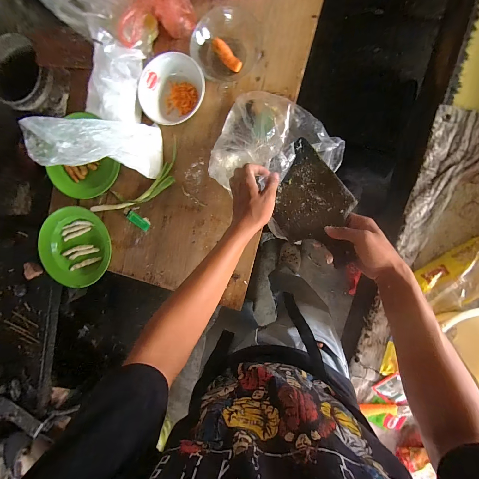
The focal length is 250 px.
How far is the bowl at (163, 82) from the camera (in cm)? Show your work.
Endpoints: (171, 51), (171, 126)
Real size ≈ 17.5 cm
Size in pixels = 126 - 51 = 75 px
Distance = focal length · real size / size in pixels = 250 · 17.5 / 75 = 58.3 cm
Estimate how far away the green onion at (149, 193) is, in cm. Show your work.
Endpoints: (91, 211), (176, 144)
Real size ≈ 27.8 cm
Size in pixels = √((176 - 91)² + (211 - 144)²) = 108 px
Distance = focal length · real size / size in pixels = 250 · 27.8 / 108 = 64.4 cm
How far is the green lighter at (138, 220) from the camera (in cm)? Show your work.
Endpoints: (124, 211), (149, 228)
Real size ≈ 8.1 cm
Size in pixels = √((149 - 124)² + (228 - 211)²) = 30 px
Distance = focal length · real size / size in pixels = 250 · 8.1 / 30 = 67.5 cm
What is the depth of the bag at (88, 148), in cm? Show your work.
Endpoints: (23, 136), (162, 153)
Real size ≈ 30.6 cm
Size in pixels = √((162 - 23)² + (153 - 136)²) = 140 px
Distance = focal length · real size / size in pixels = 250 · 30.6 / 140 = 54.6 cm
